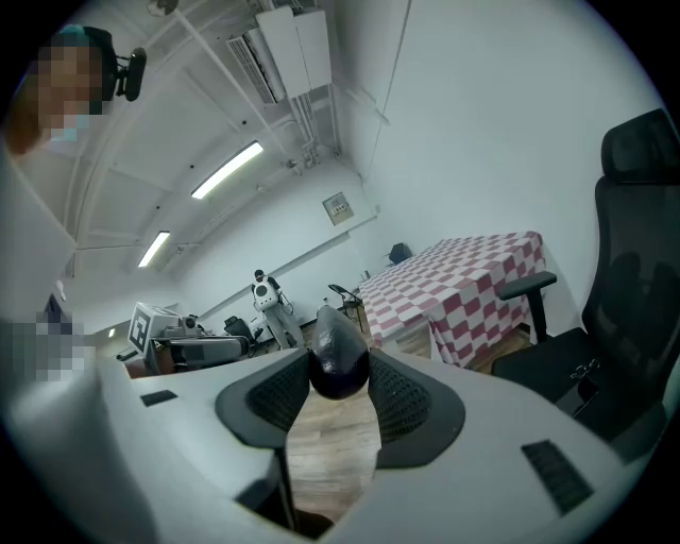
Operator: How far off is point x=214, y=306 from whoever took this picture? Tell me briefly.
Robot: It's roughly 3.609m from the lens.
Operator: How far into the scene is point x=422, y=159, counting from the camera? Tell me briefly.
Robot: I'd estimate 1.118m.
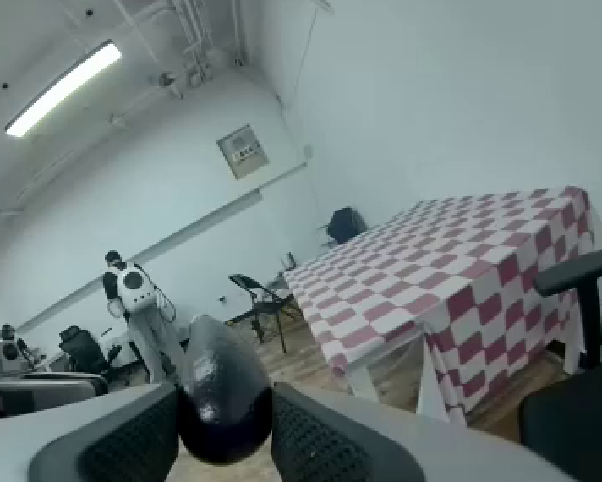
Operator: How far off is point x=410, y=149 from whoever took this picture? Tell me briefly.
Robot: It's roughly 1.514m from the lens.
Operator: How far into the scene is point x=131, y=110, counting from the camera? Tell me briefly.
Robot: I'd estimate 2.438m.
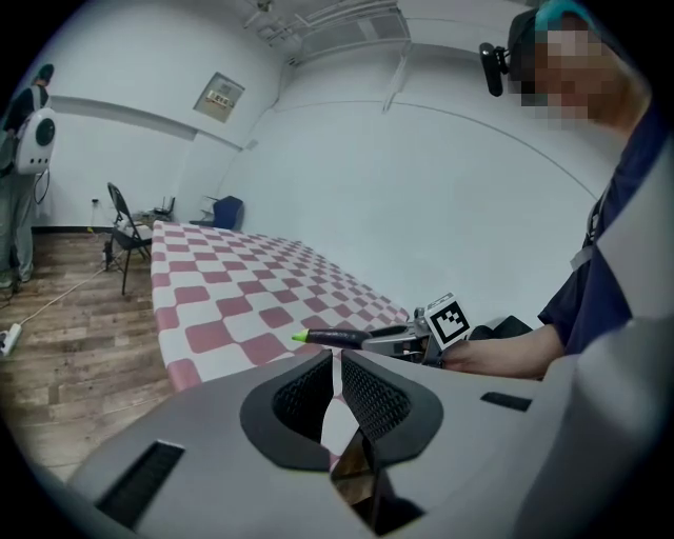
Operator: How far off is point x=377, y=235 from whoever took this picture? Tell me briefly.
Robot: It's roughly 0.999m from the lens.
Operator: How far into the scene is point x=427, y=198, counting from the camera? Tell me briefly.
Robot: I'd estimate 0.832m.
